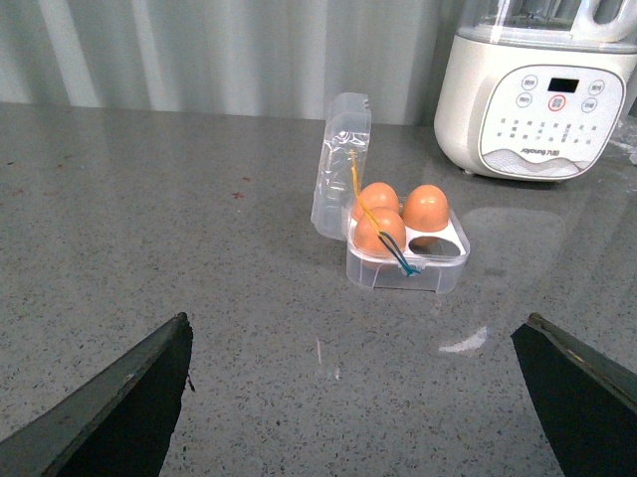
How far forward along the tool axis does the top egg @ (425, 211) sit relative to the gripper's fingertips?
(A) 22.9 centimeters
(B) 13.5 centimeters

(A) 22.9 centimeters

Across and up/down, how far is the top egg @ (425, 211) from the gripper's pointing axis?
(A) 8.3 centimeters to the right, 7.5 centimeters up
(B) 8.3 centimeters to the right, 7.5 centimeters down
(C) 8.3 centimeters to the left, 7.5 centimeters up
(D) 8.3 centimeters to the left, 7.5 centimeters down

(B) 8.3 centimeters to the right, 7.5 centimeters down

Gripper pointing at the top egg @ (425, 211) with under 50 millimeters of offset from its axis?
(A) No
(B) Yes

(A) No

